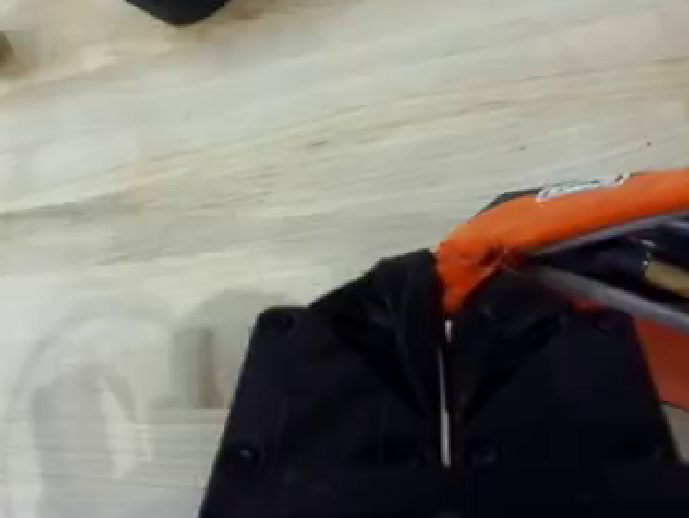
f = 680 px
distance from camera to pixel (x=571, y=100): 31.6 centimeters.
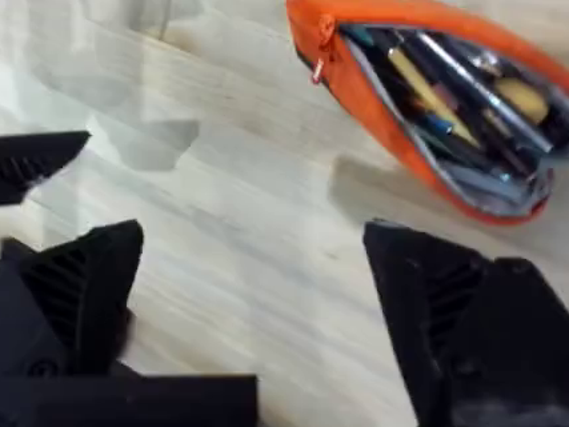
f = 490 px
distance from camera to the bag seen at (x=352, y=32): 31.8 centimeters.
